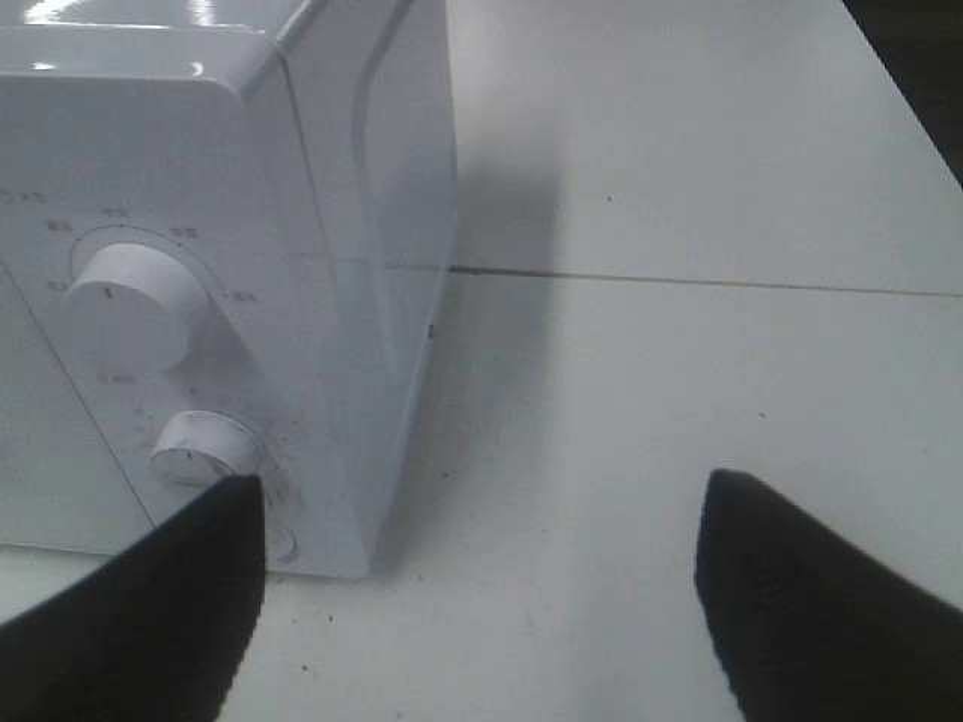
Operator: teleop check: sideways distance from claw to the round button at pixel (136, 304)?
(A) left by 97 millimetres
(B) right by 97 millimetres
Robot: (A)
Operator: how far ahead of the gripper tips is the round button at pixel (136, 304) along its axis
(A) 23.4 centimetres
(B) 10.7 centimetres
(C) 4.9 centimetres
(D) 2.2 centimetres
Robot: (B)
